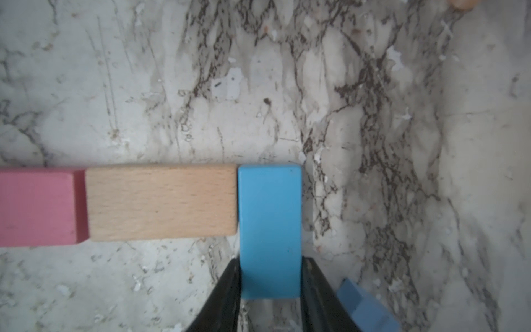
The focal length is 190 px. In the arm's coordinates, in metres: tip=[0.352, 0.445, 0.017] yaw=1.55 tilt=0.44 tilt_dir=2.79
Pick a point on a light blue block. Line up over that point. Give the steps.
Light blue block: pixel (270, 226)
Going straight down, the gripper lands at: (268, 271)
Error right in the image ≈ -0.001 m
Error up in the image ≈ 0.025 m
Image right, in the arm's axes = (cos(yaw), sin(yaw)) = (cos(1.55), sin(1.55)) = (0.021, 1.000)
Image up, in the arm's axes = (-sin(yaw), cos(yaw)) = (-1.000, 0.021)
Move = error right × image right + error up × image up = -0.001 × (0.021, 1.000) + 0.025 × (-1.000, 0.021) = (-0.025, 0.000) m
Target = tip + move = (0.352, 0.445) + (-0.025, 0.000) = (0.327, 0.445) m
Distance to move = √((-0.025)² + 0.000²) = 0.025 m
Lined up to begin with (within 0.02 m)? 0.025 ≥ 0.02, so no
